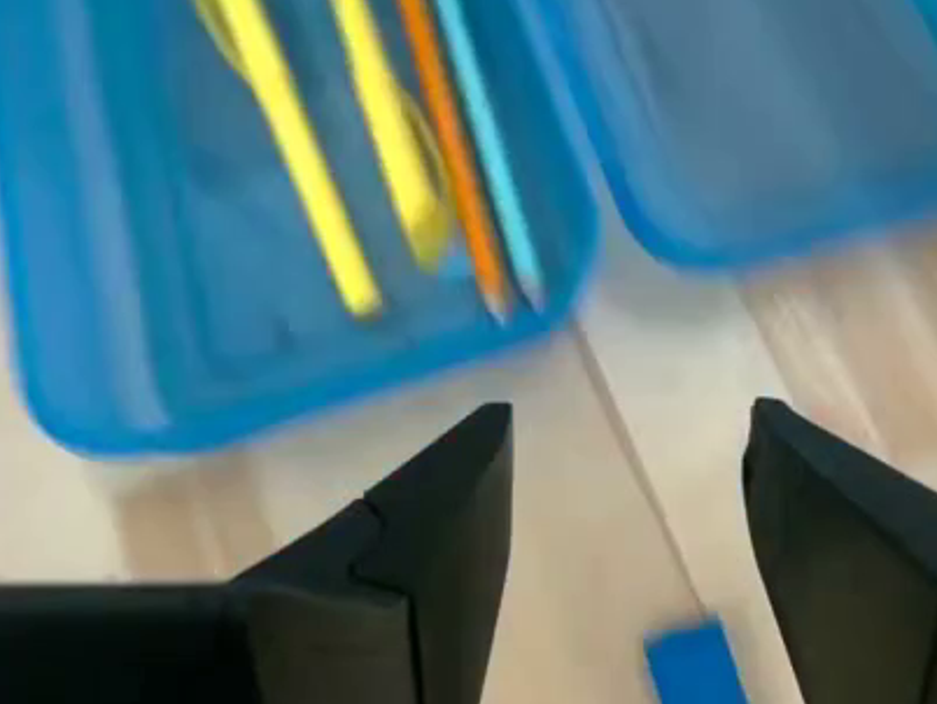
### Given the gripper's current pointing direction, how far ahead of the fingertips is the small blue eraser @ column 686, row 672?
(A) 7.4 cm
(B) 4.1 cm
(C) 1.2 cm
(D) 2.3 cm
(B) 4.1 cm

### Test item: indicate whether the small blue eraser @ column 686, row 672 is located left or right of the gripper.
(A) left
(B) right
(B) right

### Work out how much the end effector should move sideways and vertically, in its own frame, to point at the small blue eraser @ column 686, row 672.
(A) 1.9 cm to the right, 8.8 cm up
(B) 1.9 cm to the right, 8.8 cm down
(B) 1.9 cm to the right, 8.8 cm down

